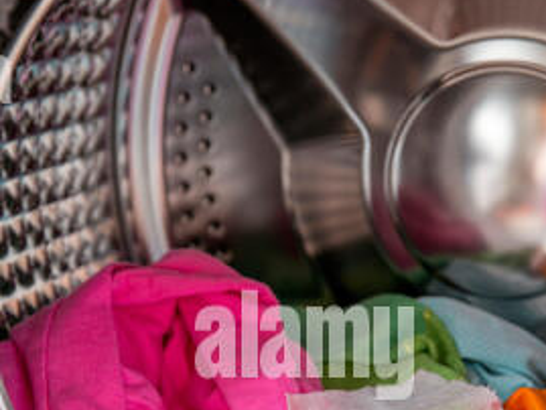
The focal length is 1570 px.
Q1. Report the depth value at the green fabric at [425, 348]. I need it in m. Answer in JSON.
A1. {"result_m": 1.13}

